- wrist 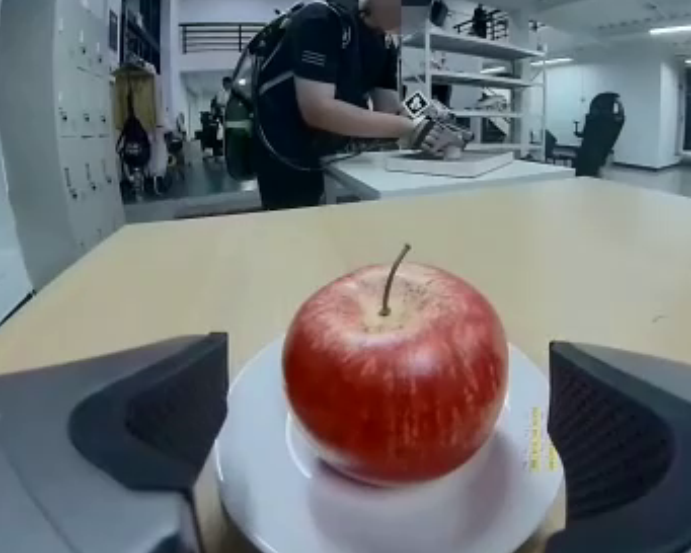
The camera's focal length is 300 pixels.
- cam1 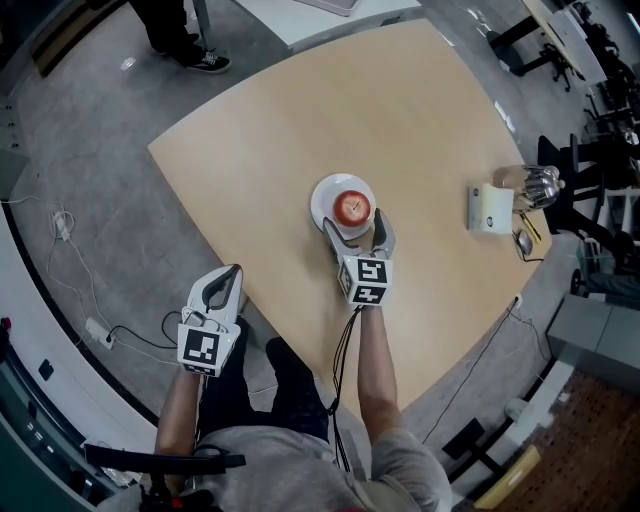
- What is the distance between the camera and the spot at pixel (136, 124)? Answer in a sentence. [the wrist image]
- The spot at pixel (136, 124) is at a depth of 2660 mm.
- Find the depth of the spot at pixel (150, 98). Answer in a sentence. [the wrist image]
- The depth of the spot at pixel (150, 98) is 2722 mm.
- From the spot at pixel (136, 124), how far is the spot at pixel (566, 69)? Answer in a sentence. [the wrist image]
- The 3D distance between the spot at pixel (136, 124) and the spot at pixel (566, 69) comes to 7252 mm.
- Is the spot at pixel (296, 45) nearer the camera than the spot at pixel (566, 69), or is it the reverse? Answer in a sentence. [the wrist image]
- Comparing the spot at pixel (296, 45) and the spot at pixel (566, 69), the smaller distance from the camera belongs to the spot at pixel (296, 45).
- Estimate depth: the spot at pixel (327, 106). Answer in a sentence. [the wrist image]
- The camera depth at the spot at pixel (327, 106) is 792 mm.
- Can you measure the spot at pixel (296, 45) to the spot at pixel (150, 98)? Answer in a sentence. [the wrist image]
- The segment joining the spot at pixel (296, 45) and the spot at pixel (150, 98) has a length of 3069 mm.
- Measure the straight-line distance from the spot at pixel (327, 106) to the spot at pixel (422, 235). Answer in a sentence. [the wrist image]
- The spot at pixel (327, 106) and the spot at pixel (422, 235) are 634 mm apart.
